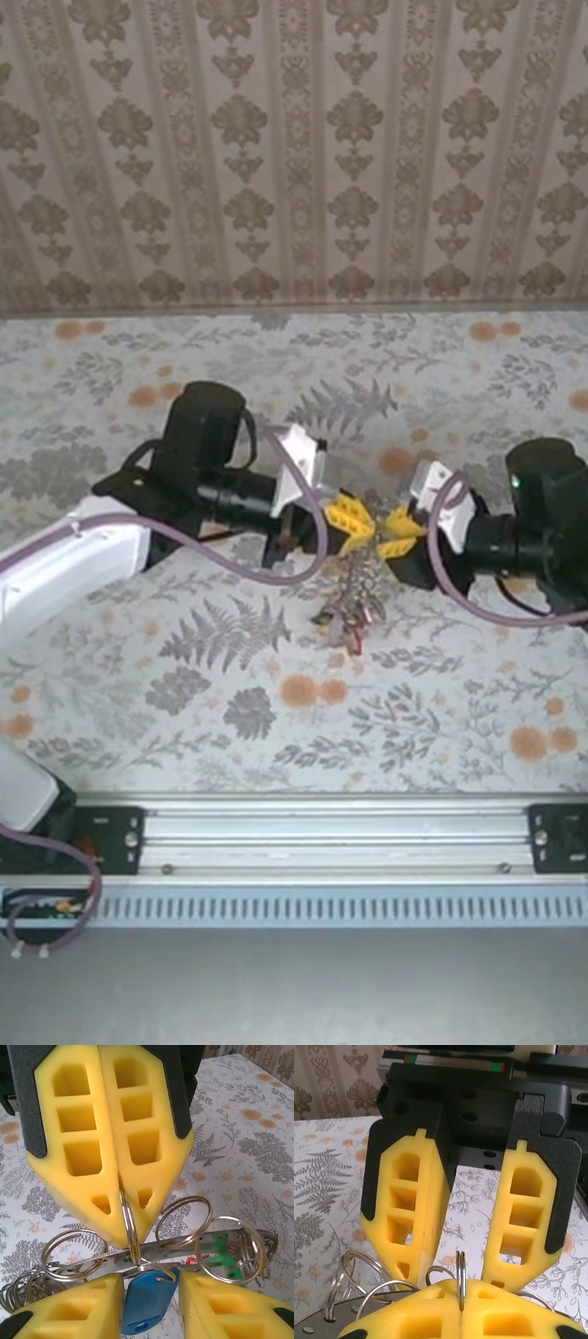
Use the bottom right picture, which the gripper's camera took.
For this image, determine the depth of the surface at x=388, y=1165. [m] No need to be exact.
0.11
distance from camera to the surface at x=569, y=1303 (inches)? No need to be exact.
12
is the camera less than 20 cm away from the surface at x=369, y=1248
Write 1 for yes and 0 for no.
0
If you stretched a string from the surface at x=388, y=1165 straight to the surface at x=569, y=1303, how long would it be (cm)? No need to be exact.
28
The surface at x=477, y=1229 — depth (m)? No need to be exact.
0.39
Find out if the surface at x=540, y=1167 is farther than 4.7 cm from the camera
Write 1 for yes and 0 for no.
1
